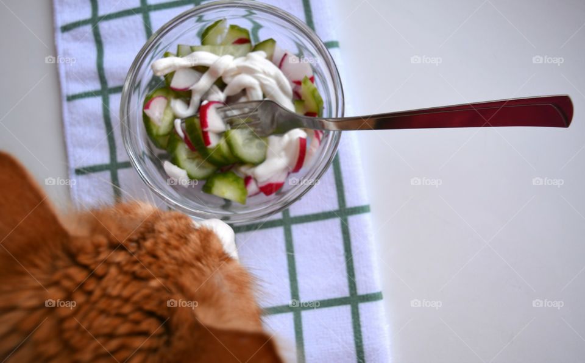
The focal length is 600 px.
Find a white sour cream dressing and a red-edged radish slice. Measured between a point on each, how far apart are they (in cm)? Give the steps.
White sour cream dressing: at (233, 75), depth ≈ 34.5 cm
Red-edged radish slice: at (295, 148), depth ≈ 34.2 cm
Difference across the image ≈ 5.5 cm
Depth difference = 34.5 - 34.2 = 0.3 cm
Straight-line distance = sqrt(difference across the image^2 + depth difference^2) = sqrt(5.5^2 + 0.3^2) = 5.5 cm
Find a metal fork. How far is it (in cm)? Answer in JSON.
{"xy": [420, 117], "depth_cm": 30.4}
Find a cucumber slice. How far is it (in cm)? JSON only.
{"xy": [225, 49], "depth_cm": 35.3}
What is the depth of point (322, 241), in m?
0.372
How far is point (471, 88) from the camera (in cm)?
38.9
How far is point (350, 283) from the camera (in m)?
0.369
